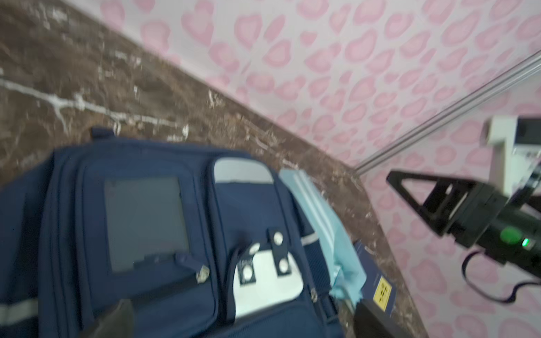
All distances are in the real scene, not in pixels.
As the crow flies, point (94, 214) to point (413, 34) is 69.4 cm.
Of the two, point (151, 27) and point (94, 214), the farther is point (151, 27).
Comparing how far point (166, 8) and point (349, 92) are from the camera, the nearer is point (166, 8).
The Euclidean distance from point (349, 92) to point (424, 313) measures 61.9 cm.
